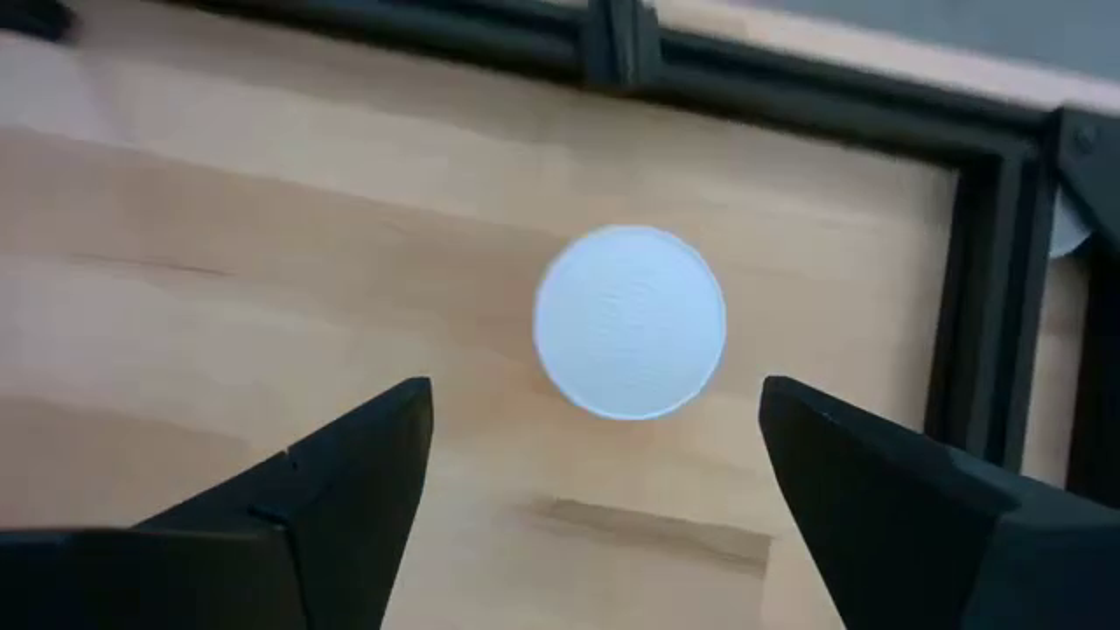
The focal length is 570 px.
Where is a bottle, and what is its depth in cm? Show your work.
Pixel: (629, 322)
Endpoints: (532, 322), (727, 322)
Size in pixels = 727 - 532 = 195 px
True size: about 4.7 cm
Distance from the camera = focal length * true size / size in pixels = 570 * 4.7 / 195 = 13.7 cm
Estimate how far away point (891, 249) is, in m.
0.204
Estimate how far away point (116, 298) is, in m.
0.191
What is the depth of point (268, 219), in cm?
19.4
